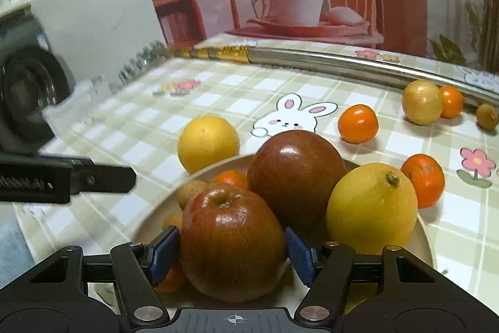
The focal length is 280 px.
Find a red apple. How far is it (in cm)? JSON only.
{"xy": [233, 249], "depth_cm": 11.3}
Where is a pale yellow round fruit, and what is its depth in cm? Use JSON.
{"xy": [372, 208], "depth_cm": 12.7}
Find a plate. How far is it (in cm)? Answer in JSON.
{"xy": [288, 295], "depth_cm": 14.8}
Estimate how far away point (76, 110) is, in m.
1.048
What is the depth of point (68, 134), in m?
0.415
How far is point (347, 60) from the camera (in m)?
0.332
